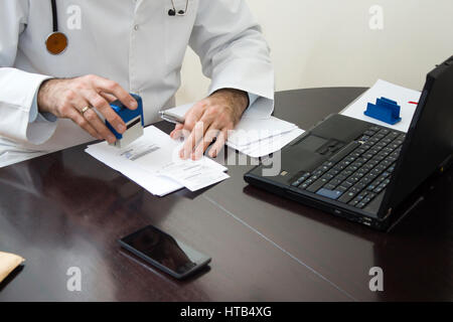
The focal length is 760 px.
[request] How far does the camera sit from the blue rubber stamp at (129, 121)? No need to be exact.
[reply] The blue rubber stamp at (129, 121) has a depth from the camera of 1154 mm.
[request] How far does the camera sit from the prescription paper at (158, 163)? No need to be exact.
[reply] The prescription paper at (158, 163) has a depth from the camera of 1162 mm.
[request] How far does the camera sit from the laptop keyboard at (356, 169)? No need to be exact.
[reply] The laptop keyboard at (356, 169) has a depth from the camera of 1096 mm.
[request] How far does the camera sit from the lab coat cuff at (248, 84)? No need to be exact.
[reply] The lab coat cuff at (248, 84) has a depth from the camera of 1369 mm.
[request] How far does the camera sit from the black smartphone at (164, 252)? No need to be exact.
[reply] The black smartphone at (164, 252) has a depth from the camera of 964 mm.
